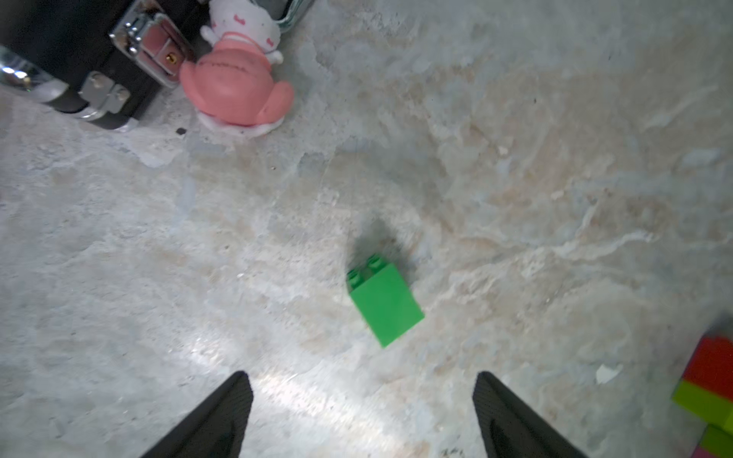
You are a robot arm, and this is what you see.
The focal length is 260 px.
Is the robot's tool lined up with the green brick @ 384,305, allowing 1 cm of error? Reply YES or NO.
NO.
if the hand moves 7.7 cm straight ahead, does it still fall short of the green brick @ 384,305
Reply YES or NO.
NO.
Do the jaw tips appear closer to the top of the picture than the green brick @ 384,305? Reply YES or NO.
NO.
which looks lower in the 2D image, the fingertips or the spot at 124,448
The spot at 124,448.
